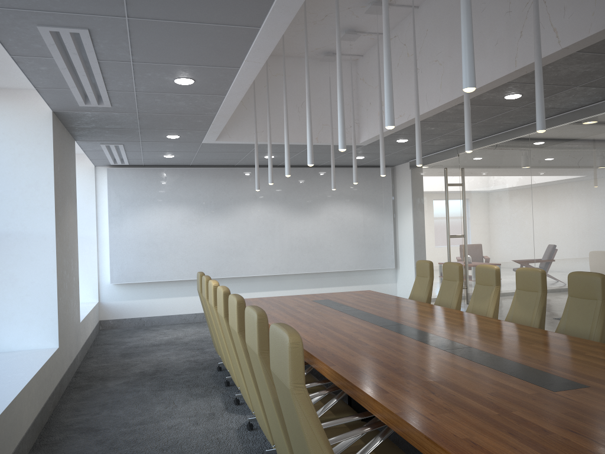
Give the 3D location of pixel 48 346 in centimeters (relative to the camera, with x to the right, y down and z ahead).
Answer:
(-308, 145, 636)

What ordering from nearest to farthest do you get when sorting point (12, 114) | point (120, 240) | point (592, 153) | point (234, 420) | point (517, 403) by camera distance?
1. point (517, 403)
2. point (234, 420)
3. point (12, 114)
4. point (592, 153)
5. point (120, 240)

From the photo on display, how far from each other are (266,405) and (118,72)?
3465 millimetres

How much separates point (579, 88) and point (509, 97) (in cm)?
79

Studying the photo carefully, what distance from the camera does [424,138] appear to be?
925 cm

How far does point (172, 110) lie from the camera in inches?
261

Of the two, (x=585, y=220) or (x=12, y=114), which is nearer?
(x=12, y=114)

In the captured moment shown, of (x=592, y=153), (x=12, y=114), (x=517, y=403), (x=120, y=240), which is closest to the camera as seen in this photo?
(x=517, y=403)

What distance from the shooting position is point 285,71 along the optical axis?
22.1 feet

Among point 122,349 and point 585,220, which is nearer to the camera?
point 585,220

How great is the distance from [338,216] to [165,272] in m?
4.21

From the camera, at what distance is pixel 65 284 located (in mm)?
7052

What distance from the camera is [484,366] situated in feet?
12.1

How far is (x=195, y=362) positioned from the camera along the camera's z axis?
7910mm

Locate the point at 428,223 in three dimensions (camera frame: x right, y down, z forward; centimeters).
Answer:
(276, -7, 1148)

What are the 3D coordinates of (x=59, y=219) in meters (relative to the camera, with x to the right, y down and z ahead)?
(-3.11, -0.10, 6.71)

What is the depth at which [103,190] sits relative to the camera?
11.3 m

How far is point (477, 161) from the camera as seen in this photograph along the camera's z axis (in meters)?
9.70

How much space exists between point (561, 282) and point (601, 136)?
86.0 inches

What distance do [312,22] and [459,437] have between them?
6.65m

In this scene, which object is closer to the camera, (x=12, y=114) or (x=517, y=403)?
(x=517, y=403)

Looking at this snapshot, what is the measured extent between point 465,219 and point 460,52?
4.41 m

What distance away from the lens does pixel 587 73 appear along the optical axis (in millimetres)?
5645
